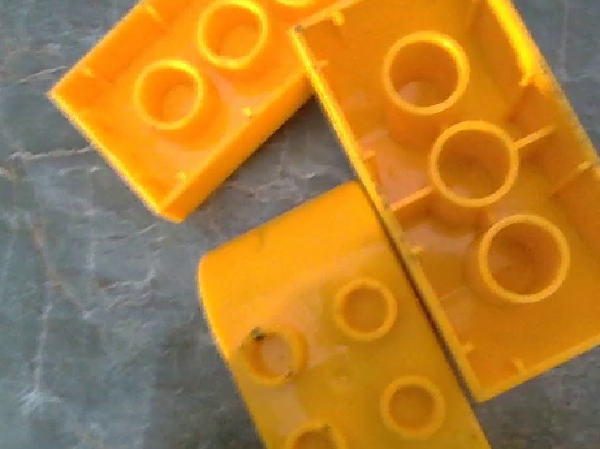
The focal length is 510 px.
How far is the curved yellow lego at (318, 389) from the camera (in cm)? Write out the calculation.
True size ~ 3.2 cm
Opposite edges: (252, 421), (434, 334)
Size in the image = sqrt((434 - 252)**2 + (421 - 334)**2) = 202 px
Distance = focal length * true size / size in the image = 510 * 3.2 / 202 = 8.1 cm
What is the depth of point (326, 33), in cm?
7.9
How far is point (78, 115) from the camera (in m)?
0.091
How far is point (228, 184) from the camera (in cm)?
10.1
